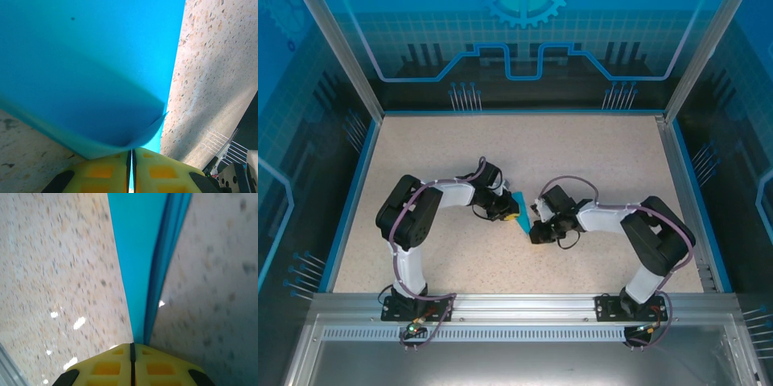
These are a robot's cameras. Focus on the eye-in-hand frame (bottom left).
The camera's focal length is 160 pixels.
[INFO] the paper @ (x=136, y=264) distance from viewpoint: 80 mm.
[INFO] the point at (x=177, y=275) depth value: 72 mm.
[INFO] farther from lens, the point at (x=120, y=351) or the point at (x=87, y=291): The point at (x=87, y=291).
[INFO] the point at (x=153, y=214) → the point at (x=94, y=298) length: 62 mm.
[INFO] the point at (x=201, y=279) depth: 67 mm.
